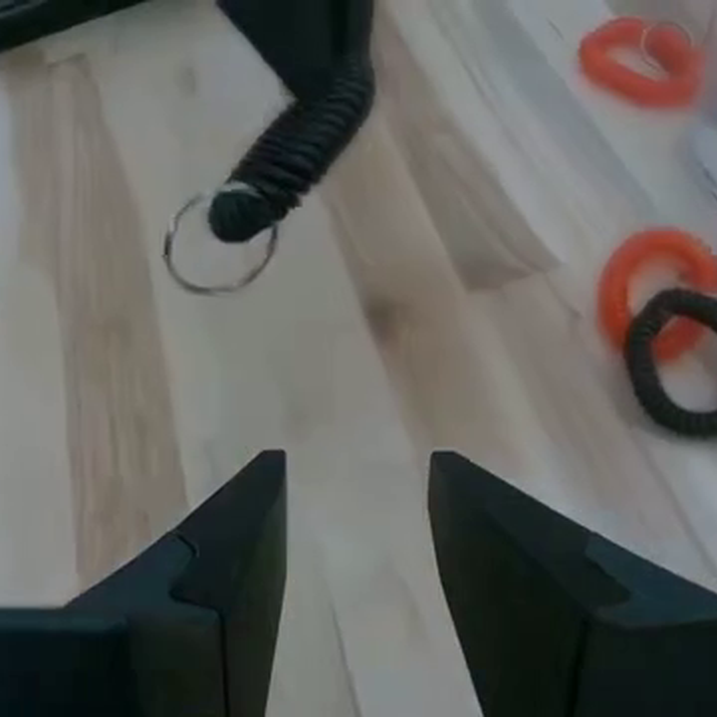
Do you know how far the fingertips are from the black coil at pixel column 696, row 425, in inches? 6.5 inches
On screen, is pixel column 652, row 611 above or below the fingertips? Below
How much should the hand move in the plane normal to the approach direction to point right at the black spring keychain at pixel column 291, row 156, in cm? Left: 1.2 centimeters, up: 4.8 centimeters
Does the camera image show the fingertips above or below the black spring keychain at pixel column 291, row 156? Below
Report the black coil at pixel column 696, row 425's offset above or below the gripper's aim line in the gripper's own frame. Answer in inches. Down: 1.6 inches
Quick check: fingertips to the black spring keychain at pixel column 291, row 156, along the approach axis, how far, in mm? 47 millimeters
